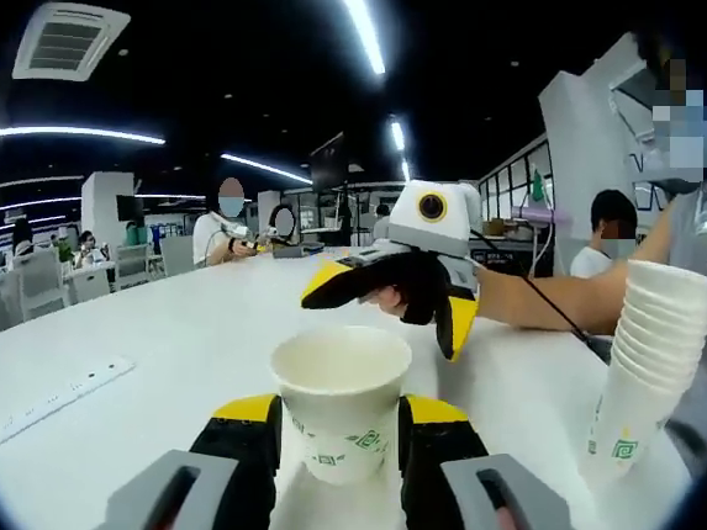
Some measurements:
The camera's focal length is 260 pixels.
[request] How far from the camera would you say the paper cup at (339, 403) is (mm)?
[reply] Around 91 millimetres.
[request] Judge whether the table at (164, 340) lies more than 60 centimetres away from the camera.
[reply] No.
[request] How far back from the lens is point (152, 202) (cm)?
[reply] Its depth is about 486.9 centimetres.
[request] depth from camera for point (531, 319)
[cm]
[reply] Estimated at 31.1 centimetres.
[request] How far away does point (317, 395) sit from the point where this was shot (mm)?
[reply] That's 90 millimetres.
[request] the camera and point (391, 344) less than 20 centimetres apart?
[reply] Yes.
